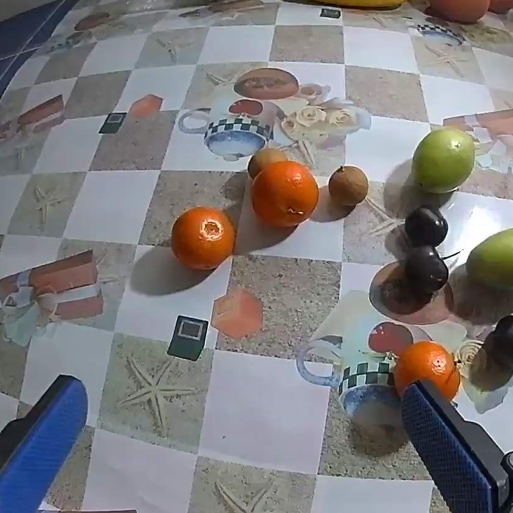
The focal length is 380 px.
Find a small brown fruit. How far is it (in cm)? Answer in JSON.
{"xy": [349, 182], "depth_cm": 22.0}
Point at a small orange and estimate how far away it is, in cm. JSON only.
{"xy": [424, 361], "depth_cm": 16.5}
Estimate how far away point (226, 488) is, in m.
0.18
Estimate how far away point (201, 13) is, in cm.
35.4
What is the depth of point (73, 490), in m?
0.19
